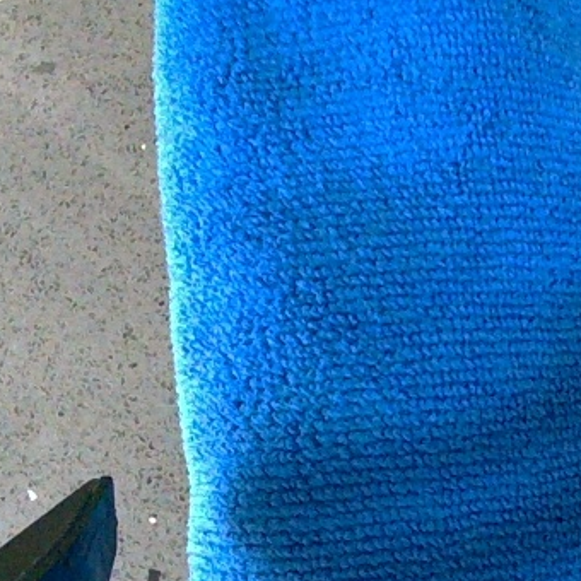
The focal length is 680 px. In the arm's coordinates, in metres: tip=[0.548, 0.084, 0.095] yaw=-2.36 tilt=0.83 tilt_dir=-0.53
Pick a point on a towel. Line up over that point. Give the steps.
Towel: at (441, 335)
Spot straight below the gripper: (382, 507)
Offset right in the picture ≈ 0.009 m
Offset up in the picture ≈ 0.026 m
Picture right, in the arm's axes = (cos(yaw), sin(yaw)) = (cos(-2.36), sin(-2.36)) = (-0.710, -0.704)
Picture up, in the arm's axes = (-sin(yaw), cos(yaw)) = (0.704, -0.710)
Move = offset right * picture right + offset up * picture up = 0.009 * (-0.710, -0.704) + 0.026 * (0.704, -0.710) = (0.012, -0.025) m
Goal = tip + move = (0.548, 0.084) + (0.012, -0.025) = (0.560, 0.059) m
Length of the move = sqrt(0.012^2 + (-0.025)^2) = 0.028 m
Lined up before moving (within 0.02 m)? 0.028 >= 0.02, so no
